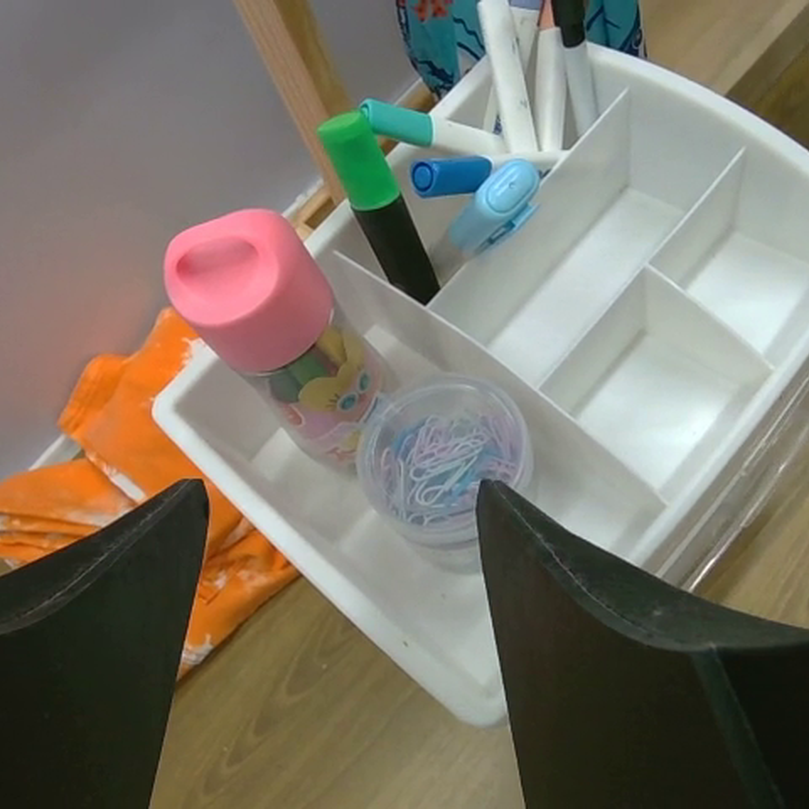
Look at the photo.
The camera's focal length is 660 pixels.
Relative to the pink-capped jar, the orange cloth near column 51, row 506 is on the left in the image.
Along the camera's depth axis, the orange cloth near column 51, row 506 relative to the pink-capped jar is farther.
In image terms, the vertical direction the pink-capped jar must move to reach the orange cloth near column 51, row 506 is down.
